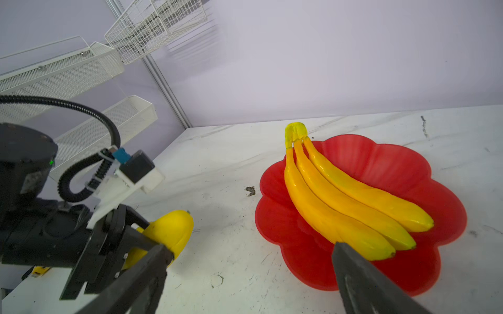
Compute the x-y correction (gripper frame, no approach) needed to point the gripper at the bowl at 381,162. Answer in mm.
Right: 223 mm, down: 59 mm.
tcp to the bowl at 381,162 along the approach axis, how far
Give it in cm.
18.9 cm.
